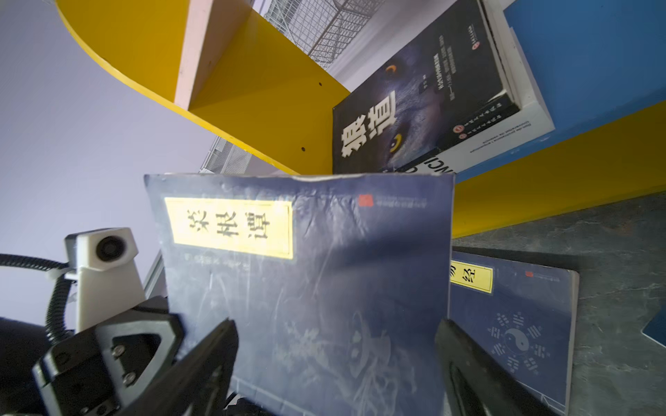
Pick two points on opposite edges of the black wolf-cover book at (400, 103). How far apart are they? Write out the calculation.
True span: about 21.0 cm
Edges: (332, 141), (496, 50)
Apparent span = sqrt((496 - 332)^2 + (141 - 50)^2) = 188 px
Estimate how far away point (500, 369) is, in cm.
6.7
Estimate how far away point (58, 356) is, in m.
0.164
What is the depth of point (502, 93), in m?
0.172
